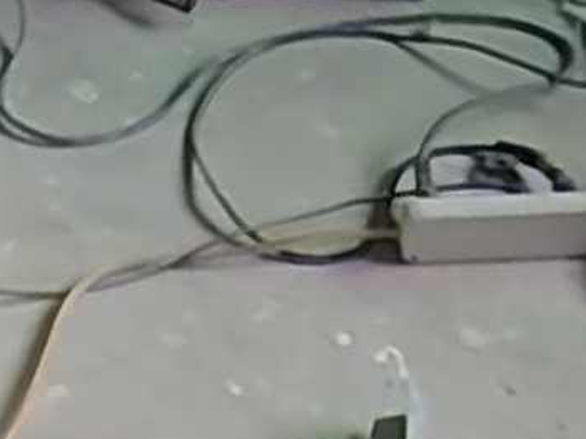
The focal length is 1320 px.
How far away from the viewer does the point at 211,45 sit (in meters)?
1.17

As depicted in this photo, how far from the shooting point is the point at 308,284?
908mm

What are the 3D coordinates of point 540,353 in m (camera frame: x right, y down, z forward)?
(0.153, 0.083, 0.848)

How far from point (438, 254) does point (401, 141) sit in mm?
169

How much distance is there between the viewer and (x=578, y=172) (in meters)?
1.02

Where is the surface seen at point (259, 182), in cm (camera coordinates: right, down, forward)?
(-2.5, -2.8, 100.5)

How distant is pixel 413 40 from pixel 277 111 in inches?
6.05

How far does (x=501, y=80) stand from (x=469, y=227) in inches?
9.37

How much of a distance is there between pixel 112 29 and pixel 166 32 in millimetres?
51

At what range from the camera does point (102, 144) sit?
1.04 meters

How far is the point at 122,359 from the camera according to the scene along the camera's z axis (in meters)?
0.85

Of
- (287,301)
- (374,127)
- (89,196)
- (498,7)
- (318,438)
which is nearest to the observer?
(318,438)

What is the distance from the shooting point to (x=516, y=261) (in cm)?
92.5

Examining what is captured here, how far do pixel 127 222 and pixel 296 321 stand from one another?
15.8cm

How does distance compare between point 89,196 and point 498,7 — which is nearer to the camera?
point 89,196

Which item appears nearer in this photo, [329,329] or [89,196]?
[329,329]

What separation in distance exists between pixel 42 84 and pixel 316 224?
314 mm

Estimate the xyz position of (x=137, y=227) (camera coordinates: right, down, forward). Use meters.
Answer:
(-0.112, 0.006, 0.951)

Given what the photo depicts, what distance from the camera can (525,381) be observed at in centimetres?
82.7

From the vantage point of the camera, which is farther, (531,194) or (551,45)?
(551,45)

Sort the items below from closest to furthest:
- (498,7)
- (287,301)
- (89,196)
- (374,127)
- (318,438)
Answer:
1. (318,438)
2. (287,301)
3. (89,196)
4. (374,127)
5. (498,7)

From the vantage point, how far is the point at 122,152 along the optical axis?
1.03 metres

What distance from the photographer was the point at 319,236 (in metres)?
0.93
